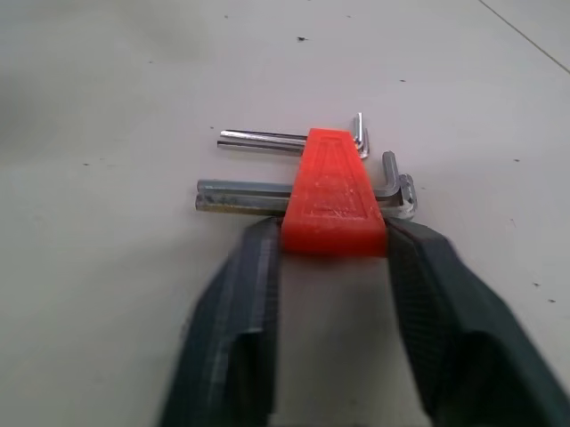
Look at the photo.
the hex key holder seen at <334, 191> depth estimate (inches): 4.0
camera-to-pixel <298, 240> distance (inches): 3.6
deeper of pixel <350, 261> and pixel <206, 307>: pixel <350, 261>
